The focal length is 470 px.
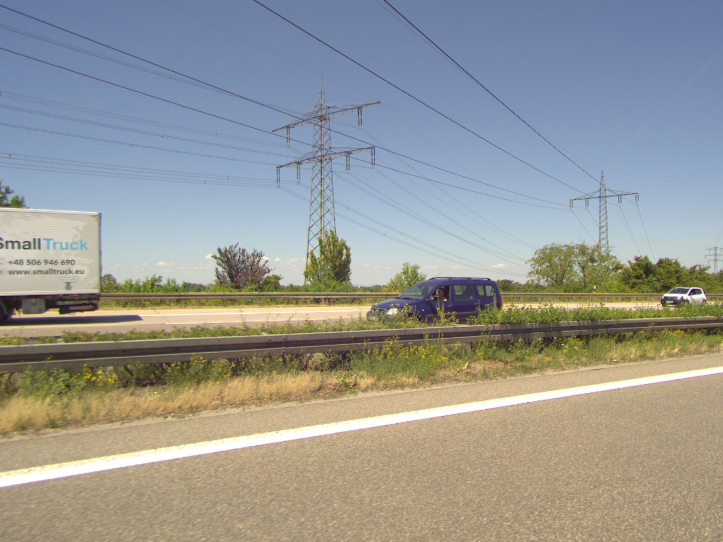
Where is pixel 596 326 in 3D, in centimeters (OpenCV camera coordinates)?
(532, 120, 1055)

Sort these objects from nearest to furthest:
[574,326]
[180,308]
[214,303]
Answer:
1. [574,326]
2. [180,308]
3. [214,303]

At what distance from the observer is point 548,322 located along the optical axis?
9.86 metres

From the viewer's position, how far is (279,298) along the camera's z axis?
2959 centimetres

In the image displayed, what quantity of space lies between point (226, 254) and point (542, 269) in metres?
44.5

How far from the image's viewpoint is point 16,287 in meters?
14.6

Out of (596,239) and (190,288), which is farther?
(596,239)

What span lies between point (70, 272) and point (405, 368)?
12.8 meters

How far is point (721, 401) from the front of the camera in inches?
230

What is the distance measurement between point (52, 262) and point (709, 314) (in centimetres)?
1960

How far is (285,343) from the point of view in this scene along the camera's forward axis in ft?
22.9

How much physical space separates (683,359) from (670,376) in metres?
2.15

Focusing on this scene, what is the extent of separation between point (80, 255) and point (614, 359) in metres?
15.5

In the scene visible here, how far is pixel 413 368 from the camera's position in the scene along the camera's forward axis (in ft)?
24.3

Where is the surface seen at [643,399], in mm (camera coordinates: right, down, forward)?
(3534, 1542, 5830)

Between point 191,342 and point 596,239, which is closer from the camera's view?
point 191,342

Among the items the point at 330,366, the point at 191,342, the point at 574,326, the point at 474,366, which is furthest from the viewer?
the point at 574,326

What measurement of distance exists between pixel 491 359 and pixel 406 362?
2007mm

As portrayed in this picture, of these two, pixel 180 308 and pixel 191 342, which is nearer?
pixel 191 342

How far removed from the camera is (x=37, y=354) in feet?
18.3

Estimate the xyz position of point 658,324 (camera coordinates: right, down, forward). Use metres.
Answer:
(7.64, 1.31, 11.97)

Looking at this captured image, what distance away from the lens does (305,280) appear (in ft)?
99.5

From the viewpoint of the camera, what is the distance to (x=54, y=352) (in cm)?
570
